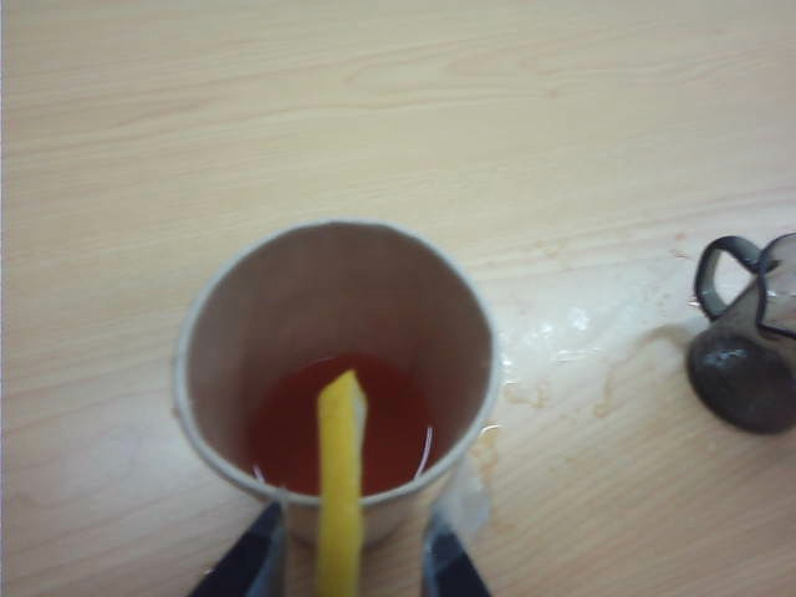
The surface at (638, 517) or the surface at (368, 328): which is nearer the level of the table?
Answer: the surface at (638, 517)
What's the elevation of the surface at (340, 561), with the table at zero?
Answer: 11.3 cm
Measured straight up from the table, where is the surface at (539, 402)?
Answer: 0.0 cm
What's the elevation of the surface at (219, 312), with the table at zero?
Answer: 8.7 cm
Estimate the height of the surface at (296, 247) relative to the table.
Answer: 8.8 cm
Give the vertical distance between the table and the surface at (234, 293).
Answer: 8.6 cm
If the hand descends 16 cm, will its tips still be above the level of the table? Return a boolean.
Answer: false
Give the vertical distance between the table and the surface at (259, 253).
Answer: 9.1 cm
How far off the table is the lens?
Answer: 20.4 cm
